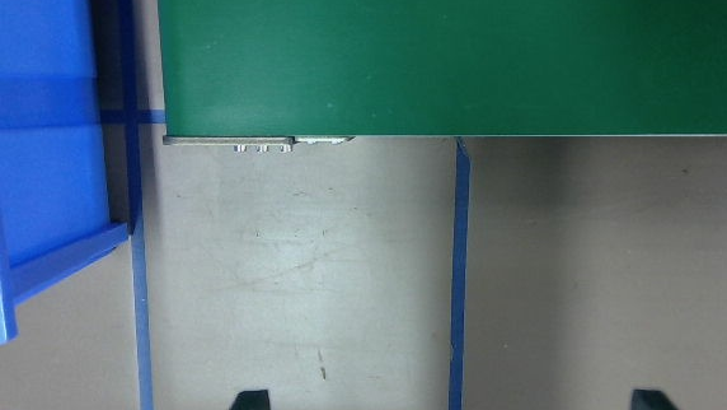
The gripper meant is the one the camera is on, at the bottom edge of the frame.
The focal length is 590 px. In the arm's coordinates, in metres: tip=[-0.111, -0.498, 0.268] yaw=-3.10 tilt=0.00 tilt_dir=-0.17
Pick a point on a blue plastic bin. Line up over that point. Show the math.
Blue plastic bin: at (57, 228)
Spot straight below the gripper: (431, 225)
Offset right in the image ≈ -0.233 m
Offset up in the image ≈ 0.016 m
Image right, in the arm's axes = (cos(yaw), sin(yaw)) = (cos(-3.10), sin(-3.10)) = (-0.999, -0.042)
Image up, in the arm's axes = (-sin(yaw), cos(yaw)) = (0.042, -0.999)
Move = offset right × image right + offset up × image up = -0.233 × (-0.999, -0.042) + 0.016 × (0.042, -0.999) = (0.233, -0.006) m
Target = tip + move = (-0.111, -0.498) + (0.233, -0.006) = (0.122, -0.504) m
Distance to move = √(0.233² + (-0.006)²) = 0.233 m
Lined up before the move (within 0.02 m)? 0.233 ≥ 0.02, so no
